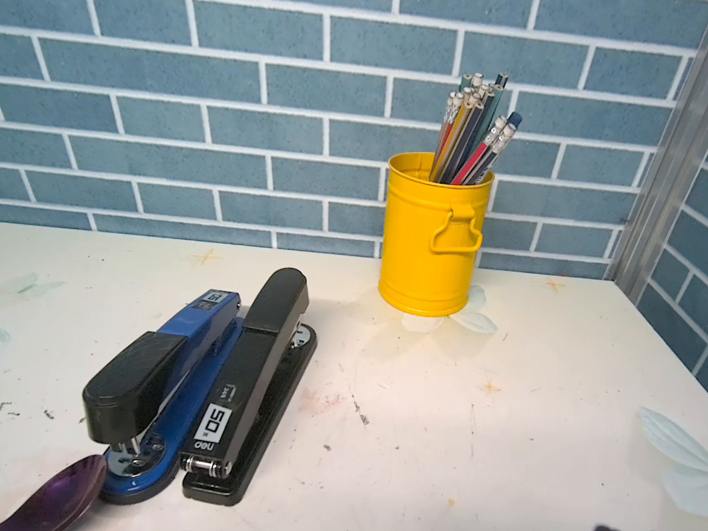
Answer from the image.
- To retreat from the blue stapler at x=188, y=399, should a gripper at the image's centre head left or right in the picture?
- Right.
- Could the gripper sweep through the whole left half of the photo and hit the blue stapler at x=188, y=399?
- Yes.
